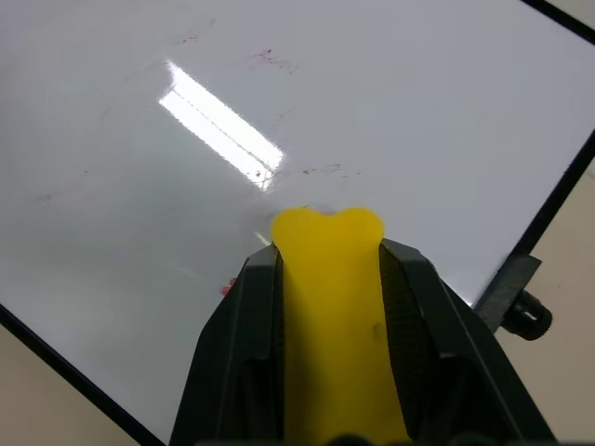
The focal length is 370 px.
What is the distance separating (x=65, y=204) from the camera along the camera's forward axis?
121 millimetres

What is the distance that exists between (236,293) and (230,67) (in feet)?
0.300

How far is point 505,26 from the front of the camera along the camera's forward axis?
0.440 feet

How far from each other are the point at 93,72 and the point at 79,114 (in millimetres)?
17

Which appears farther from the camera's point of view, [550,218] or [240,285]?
[550,218]

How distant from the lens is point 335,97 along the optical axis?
131 millimetres

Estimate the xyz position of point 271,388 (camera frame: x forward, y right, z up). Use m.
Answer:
(0.065, -0.004, -0.030)

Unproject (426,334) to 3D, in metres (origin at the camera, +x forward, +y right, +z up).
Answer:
(0.065, 0.024, -0.020)

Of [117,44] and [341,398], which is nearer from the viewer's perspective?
[341,398]

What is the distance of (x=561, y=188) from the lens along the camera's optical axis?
4.79 inches

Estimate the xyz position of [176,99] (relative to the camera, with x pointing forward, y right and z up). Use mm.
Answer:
(129, -41, 44)

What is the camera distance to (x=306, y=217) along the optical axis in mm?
100

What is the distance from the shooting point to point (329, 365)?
9.1 cm

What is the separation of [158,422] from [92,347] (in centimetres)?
3.0

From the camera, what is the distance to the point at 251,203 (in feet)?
0.408

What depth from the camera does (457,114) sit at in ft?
0.423

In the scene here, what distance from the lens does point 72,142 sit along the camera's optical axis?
12.5 cm

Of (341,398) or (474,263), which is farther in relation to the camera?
(474,263)

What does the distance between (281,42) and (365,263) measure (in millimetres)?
89
